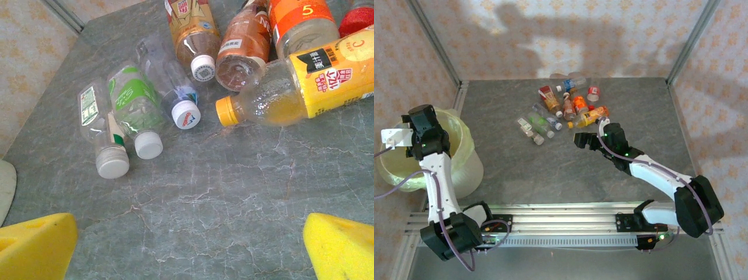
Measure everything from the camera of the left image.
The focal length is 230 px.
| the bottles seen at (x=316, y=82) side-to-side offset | 0.103 m right |
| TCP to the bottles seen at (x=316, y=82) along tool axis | 0.118 m |
